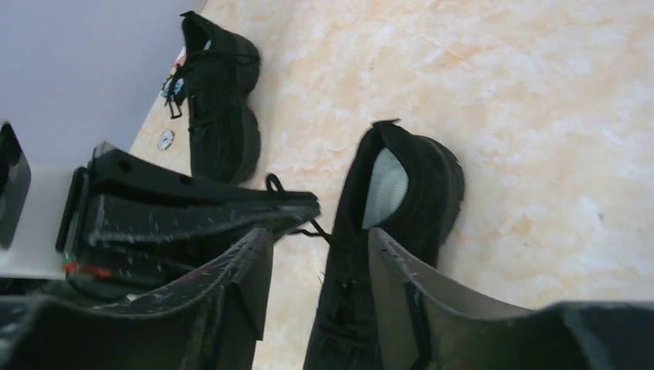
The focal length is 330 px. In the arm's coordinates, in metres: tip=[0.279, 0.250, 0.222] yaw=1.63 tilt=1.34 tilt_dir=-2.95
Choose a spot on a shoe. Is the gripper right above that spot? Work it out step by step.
Shoe: at (219, 71)
Where the gripper would land: (423, 291)
Error right in the picture: about -0.224 m
Error up in the picture: about 0.294 m
Picture right, in the arm's axes = (cos(yaw), sin(yaw)) = (cos(1.63), sin(1.63)) = (-0.059, 0.998)
Picture up, in the arm's axes = (-sin(yaw), cos(yaw)) = (-0.998, -0.059)
Move = error right * picture right + error up * picture up = -0.224 * (-0.059, 0.998) + 0.294 * (-0.998, -0.059) = (-0.280, -0.241) m
Goal = tip + move = (0.279, 0.250) + (-0.280, -0.241) = (-0.001, 0.009) m
Distance to move = sqrt((-0.280)^2 + (-0.241)^2) = 0.369 m
Lined up (within 0.02 m)? 0.369 >= 0.02, so no
